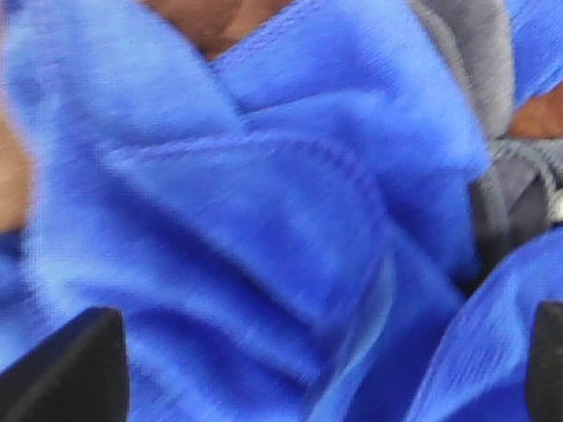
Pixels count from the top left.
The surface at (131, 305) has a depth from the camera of eighteen centimetres.
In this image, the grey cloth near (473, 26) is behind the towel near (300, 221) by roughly six centimetres.
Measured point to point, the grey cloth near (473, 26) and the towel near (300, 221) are eleven centimetres apart.
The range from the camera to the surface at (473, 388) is sixteen centimetres.
